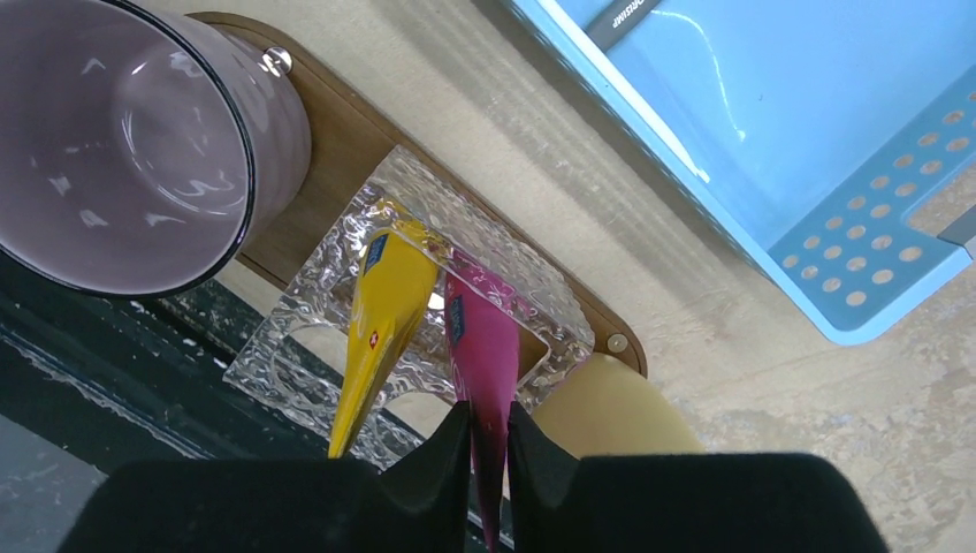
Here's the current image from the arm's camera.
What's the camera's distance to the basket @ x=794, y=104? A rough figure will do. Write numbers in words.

Twenty-six centimetres.

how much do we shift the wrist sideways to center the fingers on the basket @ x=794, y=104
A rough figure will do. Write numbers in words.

Right: sixteen centimetres.

